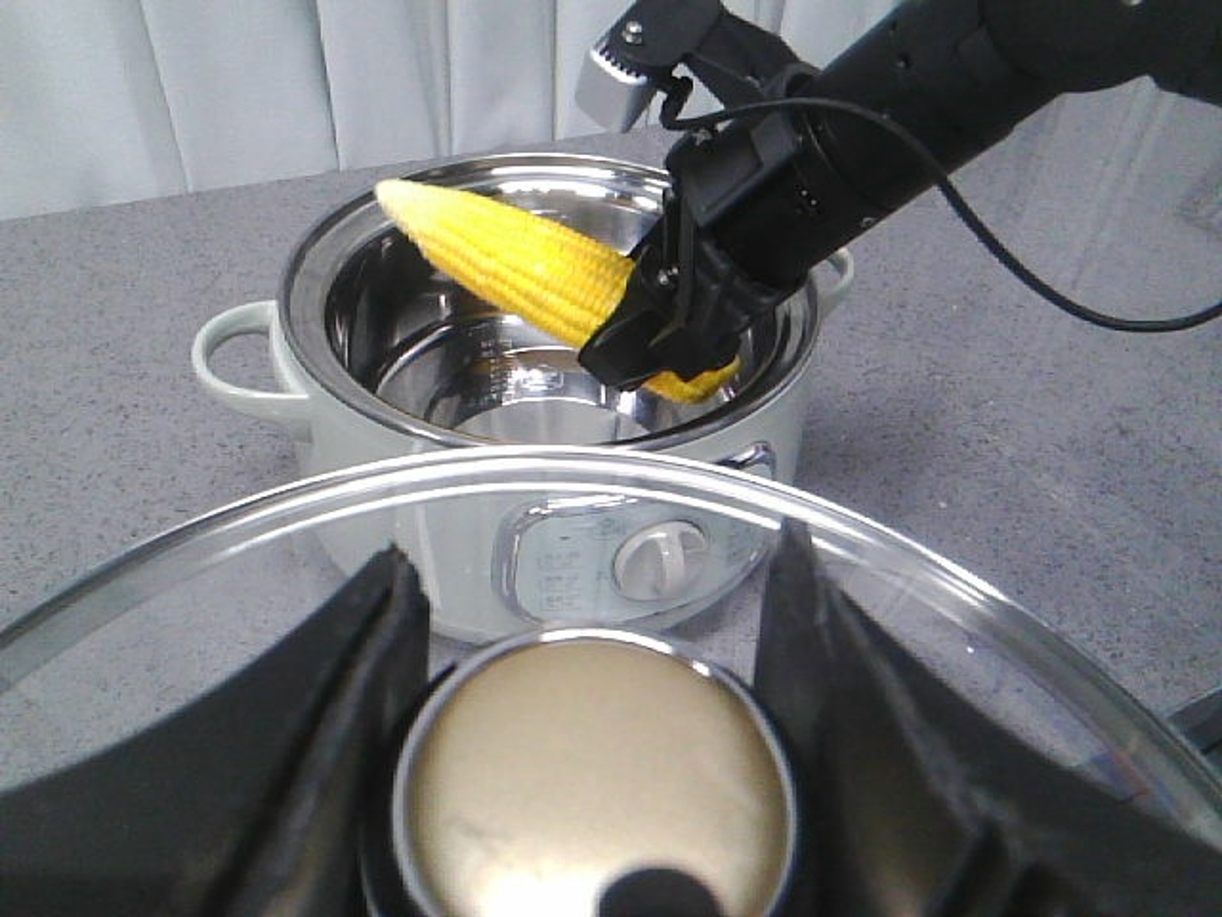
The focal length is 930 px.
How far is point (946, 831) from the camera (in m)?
0.071
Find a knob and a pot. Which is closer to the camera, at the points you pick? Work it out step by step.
Knob: at (659, 558), depth: about 33.9 cm
Pot: at (392, 363), depth: about 47.6 cm
Compare the depths: 33.9 < 47.6
Closer to the camera: knob
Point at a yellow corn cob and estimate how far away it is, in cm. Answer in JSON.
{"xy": [524, 262], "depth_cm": 39.7}
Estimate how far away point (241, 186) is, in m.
0.736
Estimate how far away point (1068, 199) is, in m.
0.792
